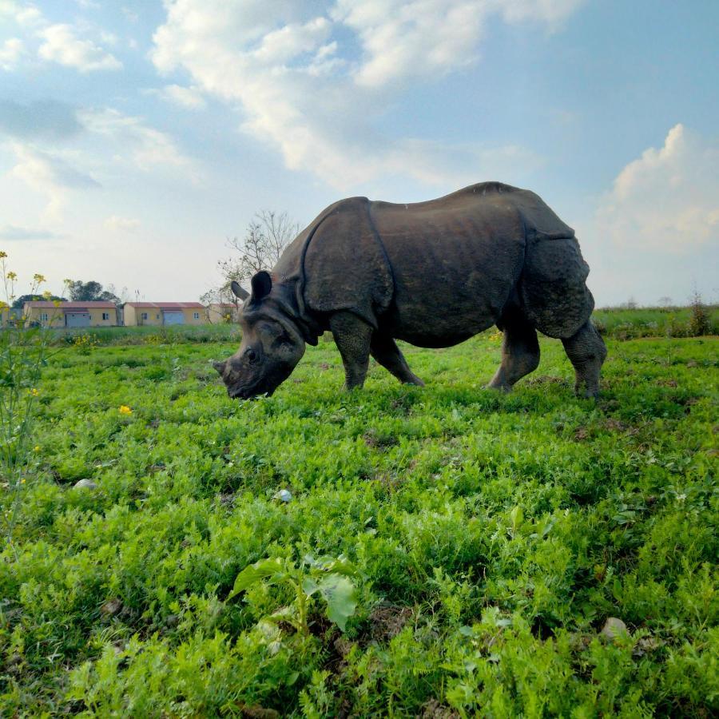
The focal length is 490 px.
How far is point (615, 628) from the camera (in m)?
1.855
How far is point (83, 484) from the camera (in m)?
3.236
